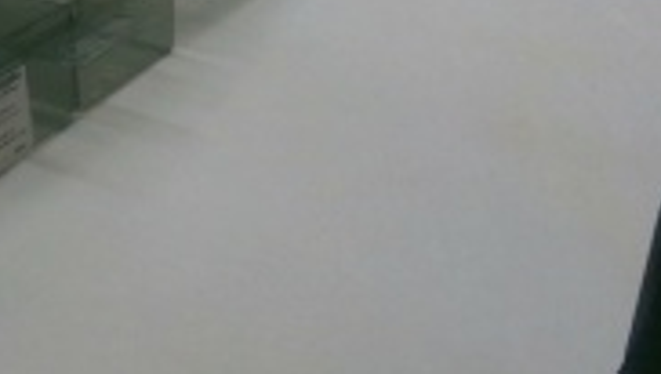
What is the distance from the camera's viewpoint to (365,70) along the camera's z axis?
30.9 centimetres

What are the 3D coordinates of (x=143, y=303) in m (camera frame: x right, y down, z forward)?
(-0.047, 0.029, 0.195)

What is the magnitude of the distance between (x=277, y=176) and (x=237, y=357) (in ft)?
0.253

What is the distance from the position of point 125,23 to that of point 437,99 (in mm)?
114

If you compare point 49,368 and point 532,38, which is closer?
point 49,368

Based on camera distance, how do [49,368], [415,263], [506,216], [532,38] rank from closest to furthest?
[49,368], [415,263], [506,216], [532,38]

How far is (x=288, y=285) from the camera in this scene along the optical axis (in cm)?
20.6

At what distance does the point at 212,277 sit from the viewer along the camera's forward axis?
205 millimetres

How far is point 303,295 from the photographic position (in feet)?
0.667

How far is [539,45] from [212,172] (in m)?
0.157

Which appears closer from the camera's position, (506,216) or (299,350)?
(299,350)

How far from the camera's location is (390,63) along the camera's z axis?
1.037ft

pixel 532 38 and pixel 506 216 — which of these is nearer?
pixel 506 216

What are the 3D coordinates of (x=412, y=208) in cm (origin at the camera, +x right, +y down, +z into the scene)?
(2.2, 0.7, 23.9)

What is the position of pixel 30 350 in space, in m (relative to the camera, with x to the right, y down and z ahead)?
(-0.071, 0.039, 0.177)

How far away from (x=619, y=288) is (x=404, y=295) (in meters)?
0.055

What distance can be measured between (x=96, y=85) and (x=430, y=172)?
0.381 ft

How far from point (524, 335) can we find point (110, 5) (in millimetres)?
164

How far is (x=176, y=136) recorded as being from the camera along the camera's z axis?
0.860 ft

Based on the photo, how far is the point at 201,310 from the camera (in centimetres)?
19.5

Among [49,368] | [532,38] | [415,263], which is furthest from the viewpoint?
[532,38]

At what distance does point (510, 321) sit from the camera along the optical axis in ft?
0.668

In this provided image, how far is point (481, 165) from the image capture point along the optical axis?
261 millimetres
